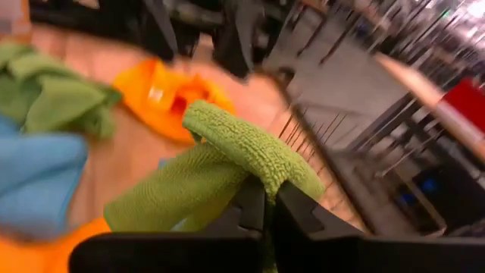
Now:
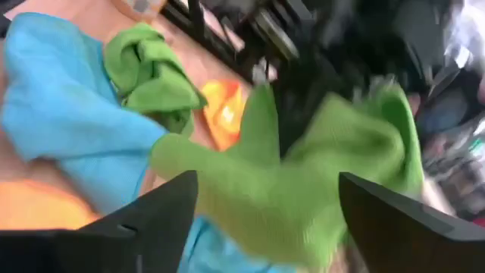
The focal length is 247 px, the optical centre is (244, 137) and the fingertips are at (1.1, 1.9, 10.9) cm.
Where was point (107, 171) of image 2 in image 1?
[27, 200]
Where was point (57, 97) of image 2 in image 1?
out of view
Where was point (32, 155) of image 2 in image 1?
out of view
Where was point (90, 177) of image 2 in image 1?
[11, 212]
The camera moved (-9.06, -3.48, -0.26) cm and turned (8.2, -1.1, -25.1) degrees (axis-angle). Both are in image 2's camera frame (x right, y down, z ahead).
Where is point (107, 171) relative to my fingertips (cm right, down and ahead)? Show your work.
Same point in image 1: (27, 200)
Lens distortion: small
With the camera's turn undone = (27, 200) rotated by (-8.2, 1.1, 25.1) degrees = (18, 137)
Disparity in x = 18 - 107 = -89 px
Pixels from centre = 18 - 244 = -226 px
Depth = (focal length × move right - pixels from centre × move ahead) / disparity = (247 × (-9.06) - (-226) × (-0.26)) / (-89) = (-2237.82 - 58.76) / (-89) = -2296.58 / (-89) = 25.8 cm
Right of the camera ≈ -14.5 cm
Down from the camera ≈ 3.5 cm
Offset = (right, down, depth) - fingertips = (-14.5, 3.5, 25.8) - (1.1, 1.9, 10.9) = (-15.6, 1.6, 14.9) cm
Is that point where the fingertips would close? no
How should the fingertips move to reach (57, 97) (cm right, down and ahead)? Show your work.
Same point in image 1: out of view, so can't triangulate
Estimated depth ≈ 23.4 cm
Right of the camera ≈ -18.0 cm
Down from the camera ≈ -3.9 cm
Offset = (right, down, depth) - fingertips = (-18.0, -3.9, 23.4) - (1.1, 1.9, 10.9) = (-19.1, -5.8, 12.5) cm
Is that point where the fingertips would close? no
